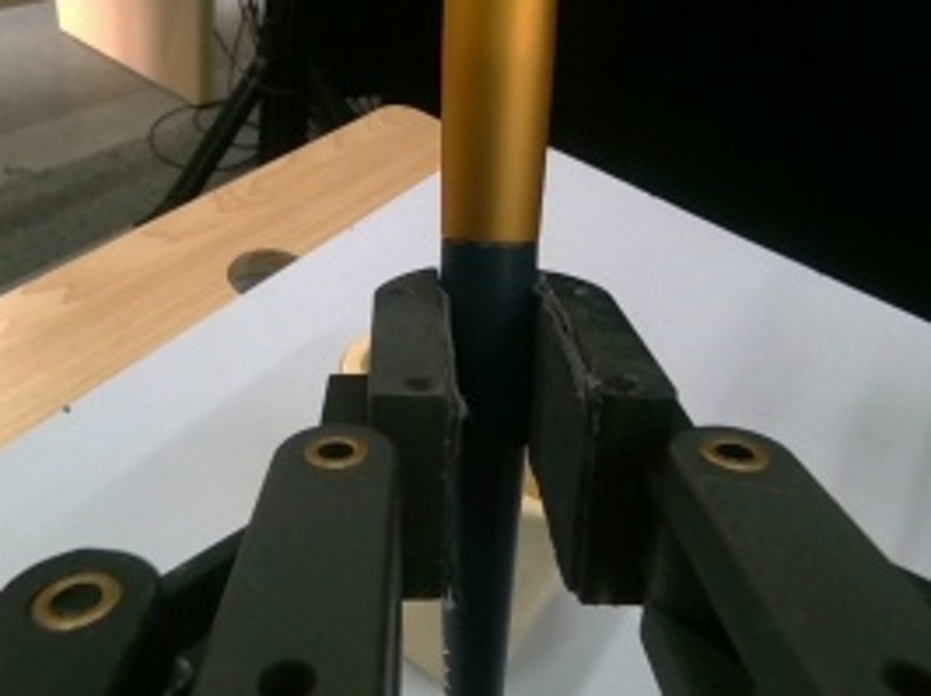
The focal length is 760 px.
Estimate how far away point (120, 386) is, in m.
0.34
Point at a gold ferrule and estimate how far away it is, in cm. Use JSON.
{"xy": [505, 187], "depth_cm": 9.6}
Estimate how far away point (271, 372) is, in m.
0.36
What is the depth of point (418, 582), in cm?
8.3
